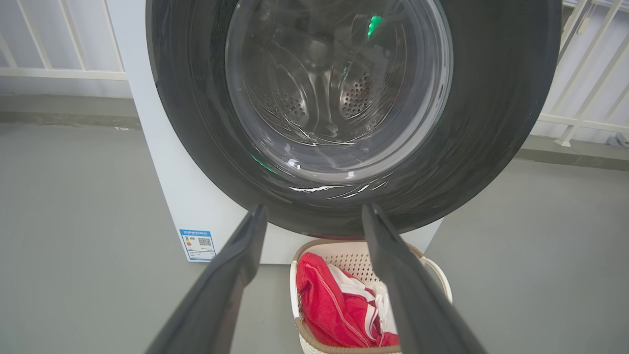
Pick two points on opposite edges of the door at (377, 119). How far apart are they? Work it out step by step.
Real size ≈ 49.7 cm
Opposite edges: (168, 119), (536, 119)
Apparent size = 536 - 168 = 368 px
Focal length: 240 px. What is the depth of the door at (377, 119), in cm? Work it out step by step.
Depth = focal length · real size / apparent size = 240 · 49.7 / 368 = 32.4 cm
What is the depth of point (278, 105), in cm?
43.2
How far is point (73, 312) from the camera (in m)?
0.505
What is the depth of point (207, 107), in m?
0.366
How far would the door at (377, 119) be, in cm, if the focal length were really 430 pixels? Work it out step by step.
Depth = focal length · real size / apparent size = 430 · 49.7 / 368 = 58.1 cm
